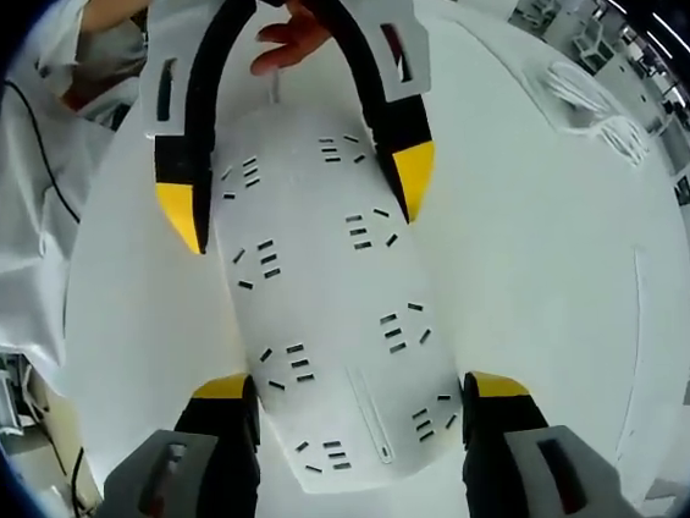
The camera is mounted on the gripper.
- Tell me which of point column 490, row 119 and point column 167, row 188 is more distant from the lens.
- point column 490, row 119
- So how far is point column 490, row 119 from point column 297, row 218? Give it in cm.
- 18.3 cm
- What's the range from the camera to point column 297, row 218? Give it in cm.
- 11.7 cm
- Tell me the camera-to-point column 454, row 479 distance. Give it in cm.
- 10.8 cm
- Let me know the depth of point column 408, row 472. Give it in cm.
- 8.5 cm
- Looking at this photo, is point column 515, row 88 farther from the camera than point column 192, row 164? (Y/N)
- Y
